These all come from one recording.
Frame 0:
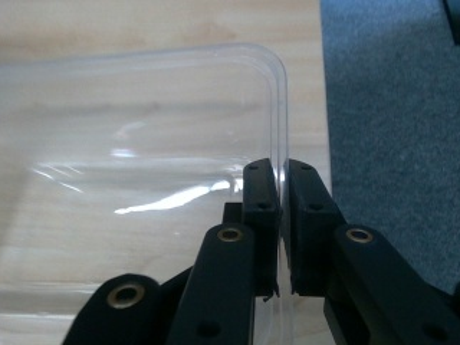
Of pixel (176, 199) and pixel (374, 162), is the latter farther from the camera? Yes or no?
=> Yes
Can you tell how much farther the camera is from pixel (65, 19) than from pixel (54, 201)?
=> About 0.071 metres
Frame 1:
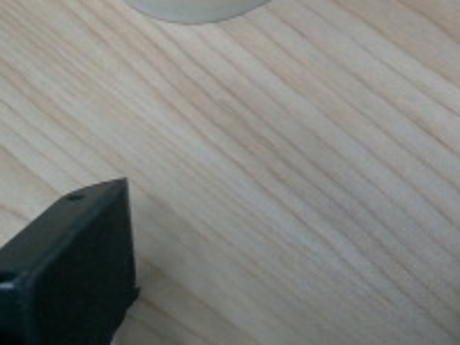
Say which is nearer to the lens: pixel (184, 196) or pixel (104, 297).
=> Pixel (104, 297)
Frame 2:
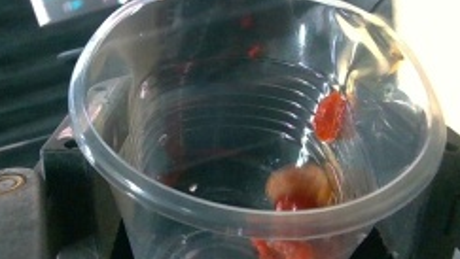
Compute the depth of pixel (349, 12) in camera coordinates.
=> About 0.098 metres
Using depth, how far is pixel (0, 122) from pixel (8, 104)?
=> About 0.100 metres
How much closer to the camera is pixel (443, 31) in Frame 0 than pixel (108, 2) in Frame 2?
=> 0.561 metres
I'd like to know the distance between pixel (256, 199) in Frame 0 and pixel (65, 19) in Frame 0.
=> About 0.255 metres
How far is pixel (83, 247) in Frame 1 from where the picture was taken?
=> About 0.074 metres
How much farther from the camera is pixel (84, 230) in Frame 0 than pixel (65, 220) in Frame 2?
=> 0.097 metres
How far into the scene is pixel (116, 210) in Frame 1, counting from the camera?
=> About 0.084 metres
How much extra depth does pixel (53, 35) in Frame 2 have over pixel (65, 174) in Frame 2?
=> About 1.800 metres
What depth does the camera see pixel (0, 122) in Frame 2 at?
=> About 1.976 metres
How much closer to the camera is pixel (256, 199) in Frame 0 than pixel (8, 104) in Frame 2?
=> 1.866 metres
